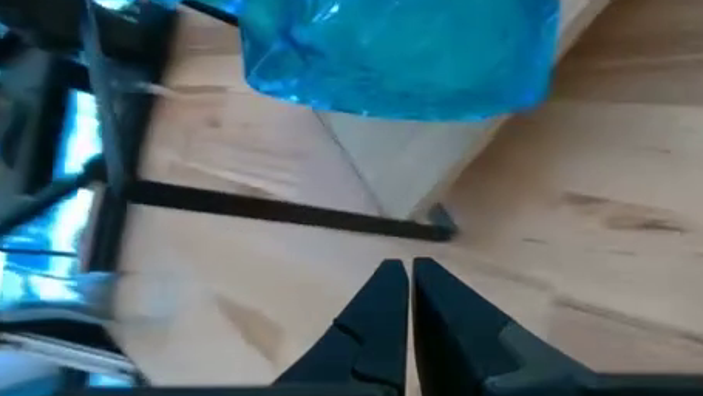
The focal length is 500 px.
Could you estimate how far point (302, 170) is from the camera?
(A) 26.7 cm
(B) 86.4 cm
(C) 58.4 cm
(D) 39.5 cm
D

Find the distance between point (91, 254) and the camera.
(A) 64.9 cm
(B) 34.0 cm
A

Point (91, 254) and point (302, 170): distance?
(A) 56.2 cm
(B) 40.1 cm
B

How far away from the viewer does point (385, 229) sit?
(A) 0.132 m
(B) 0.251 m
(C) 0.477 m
B

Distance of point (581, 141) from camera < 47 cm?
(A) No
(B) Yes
B

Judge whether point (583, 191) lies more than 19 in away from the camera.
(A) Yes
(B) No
B

